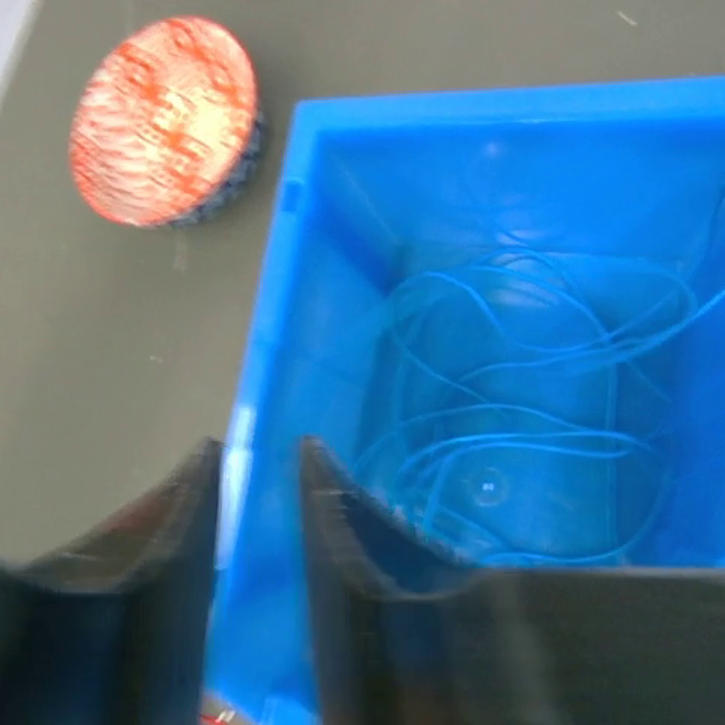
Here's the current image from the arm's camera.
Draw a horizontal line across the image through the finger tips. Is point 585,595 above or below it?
Point 585,595 appears below the finger tips in the image.
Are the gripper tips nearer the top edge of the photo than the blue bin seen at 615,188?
No.
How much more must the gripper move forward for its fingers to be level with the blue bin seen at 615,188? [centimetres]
Roughly 9.5 centimetres.
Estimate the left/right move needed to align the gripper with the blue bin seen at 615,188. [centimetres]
Approximately 12.0 centimetres right.
